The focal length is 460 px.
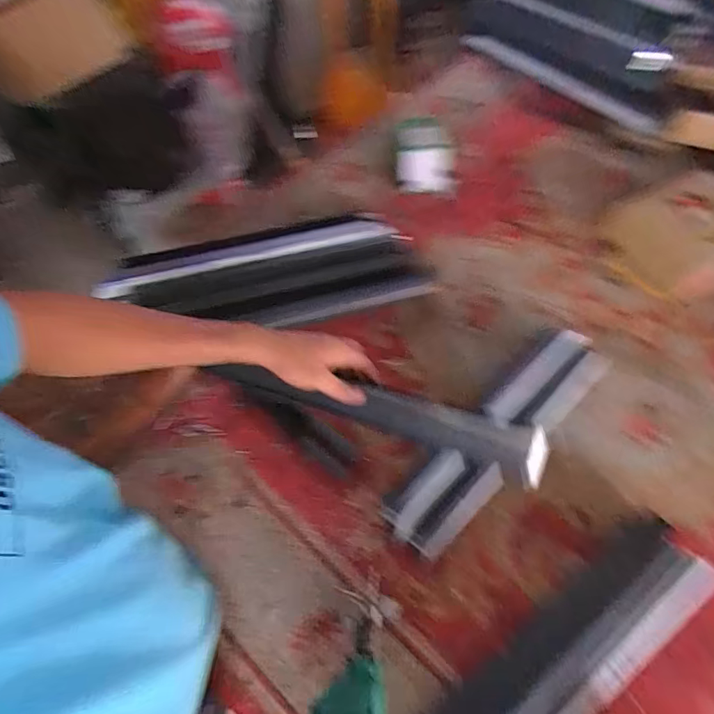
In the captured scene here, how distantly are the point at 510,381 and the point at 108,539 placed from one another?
0.63 m

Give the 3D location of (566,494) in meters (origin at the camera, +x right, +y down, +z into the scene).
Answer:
(0.336, 0.221, 0.739)

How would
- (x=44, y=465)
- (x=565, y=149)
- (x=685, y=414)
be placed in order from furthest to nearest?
1. (x=565, y=149)
2. (x=685, y=414)
3. (x=44, y=465)

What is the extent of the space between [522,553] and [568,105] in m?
1.21

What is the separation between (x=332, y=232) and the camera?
2.949 feet

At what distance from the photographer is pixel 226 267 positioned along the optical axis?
2.838 ft

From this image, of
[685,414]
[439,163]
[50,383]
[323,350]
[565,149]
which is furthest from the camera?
[565,149]

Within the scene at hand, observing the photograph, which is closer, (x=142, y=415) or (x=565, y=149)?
(x=142, y=415)

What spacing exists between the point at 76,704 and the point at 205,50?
77.51 inches

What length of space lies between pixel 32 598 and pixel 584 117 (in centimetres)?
146.4

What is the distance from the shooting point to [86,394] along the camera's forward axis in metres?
0.71

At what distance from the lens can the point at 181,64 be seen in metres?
1.73

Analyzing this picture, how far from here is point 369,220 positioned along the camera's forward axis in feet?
3.06

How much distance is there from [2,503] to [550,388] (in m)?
0.75

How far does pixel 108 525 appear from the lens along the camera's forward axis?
384 millimetres

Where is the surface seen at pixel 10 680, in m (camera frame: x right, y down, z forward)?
(-0.176, 0.165, 0.234)

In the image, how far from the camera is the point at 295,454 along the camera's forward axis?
0.76 metres

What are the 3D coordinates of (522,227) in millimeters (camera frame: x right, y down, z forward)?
(369, -288, 1027)

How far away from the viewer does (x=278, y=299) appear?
2.819 ft

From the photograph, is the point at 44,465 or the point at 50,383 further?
the point at 50,383

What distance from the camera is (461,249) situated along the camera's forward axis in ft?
3.12

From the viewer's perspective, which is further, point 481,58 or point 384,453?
point 481,58

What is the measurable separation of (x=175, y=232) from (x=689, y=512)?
1.73 m
